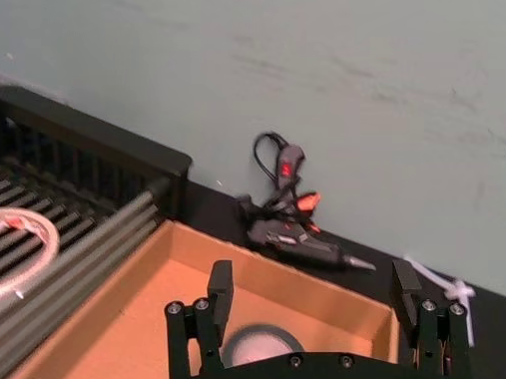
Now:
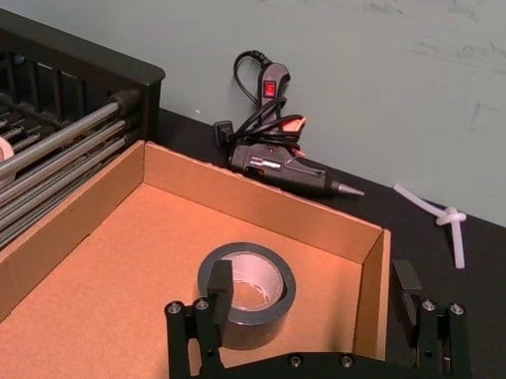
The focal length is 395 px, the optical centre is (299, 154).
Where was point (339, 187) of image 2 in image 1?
[351, 260]
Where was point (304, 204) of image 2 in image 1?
[318, 284]
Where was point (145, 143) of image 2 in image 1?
[173, 223]
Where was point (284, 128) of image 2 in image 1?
[300, 205]
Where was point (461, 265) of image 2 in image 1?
[470, 341]
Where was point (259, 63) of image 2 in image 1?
[277, 144]
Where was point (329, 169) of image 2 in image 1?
[343, 241]
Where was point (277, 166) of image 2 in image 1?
[293, 241]
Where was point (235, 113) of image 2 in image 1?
[254, 185]
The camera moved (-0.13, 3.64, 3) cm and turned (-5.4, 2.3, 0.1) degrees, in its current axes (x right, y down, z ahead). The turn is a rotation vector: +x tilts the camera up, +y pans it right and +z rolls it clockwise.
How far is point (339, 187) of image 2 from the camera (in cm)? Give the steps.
Match in image 1: (351, 260)
Lens distortion: small
Without the rotation = (351, 260) rotated by (5.4, -2.3, -0.1) degrees = (334, 221)
Shift in y = 221 - 187 = 34 px
Pixels from centre = 221 - 154 = 67 px
Depth = (focal length * move down - pixels from centre * move ahead) / shift = (395 * 3.64 - 67 * 3) / 34 = (1437.8 - 201) / 34 = 1236.8 / 34 = 36.4 cm
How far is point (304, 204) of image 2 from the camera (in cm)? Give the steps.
Match in image 1: (318, 284)
Lens distortion: small
Without the rotation = (318, 284) rotated by (5.4, -2.3, -0.1) degrees = (302, 244)
Shift in y = 244 - 204 = 40 px
Pixels from centre = 244 - 154 = 90 px
Depth = (focal length * move down - pixels from centre * move ahead) / shift = (395 * 3.64 - 90 * 3) / 40 = (1437.8 - 270) / 40 = 1167.8 / 40 = 29.2 cm
